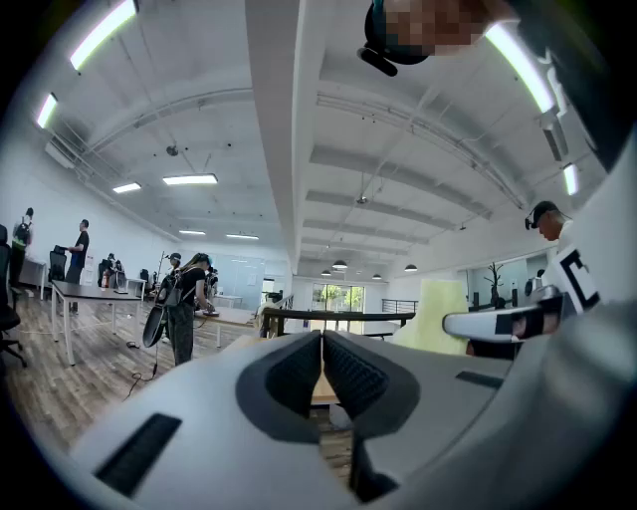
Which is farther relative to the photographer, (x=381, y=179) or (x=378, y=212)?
(x=378, y=212)

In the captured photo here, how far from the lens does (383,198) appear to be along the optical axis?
3724mm

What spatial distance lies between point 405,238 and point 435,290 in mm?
6091

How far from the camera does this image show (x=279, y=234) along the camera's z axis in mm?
5668

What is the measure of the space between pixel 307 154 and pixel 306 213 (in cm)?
239.9

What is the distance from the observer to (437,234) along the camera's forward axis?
16.029ft

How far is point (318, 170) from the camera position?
2.993m

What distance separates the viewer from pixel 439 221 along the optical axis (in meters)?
4.185

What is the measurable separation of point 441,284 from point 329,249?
5.907 m

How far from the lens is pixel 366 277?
5.902 m

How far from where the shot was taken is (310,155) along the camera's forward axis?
8.105ft

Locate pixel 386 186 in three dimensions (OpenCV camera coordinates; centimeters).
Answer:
(162.0, -162.2, 324.3)

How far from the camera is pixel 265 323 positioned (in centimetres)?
134.9

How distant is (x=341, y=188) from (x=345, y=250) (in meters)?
3.003

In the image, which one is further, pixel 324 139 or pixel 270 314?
pixel 324 139

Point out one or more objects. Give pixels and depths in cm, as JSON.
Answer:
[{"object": "cloth", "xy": [437, 310], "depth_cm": 15.7}]

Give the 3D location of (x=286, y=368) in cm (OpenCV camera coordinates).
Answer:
(-1.7, 5.9, 6.6)

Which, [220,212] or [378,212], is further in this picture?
[220,212]
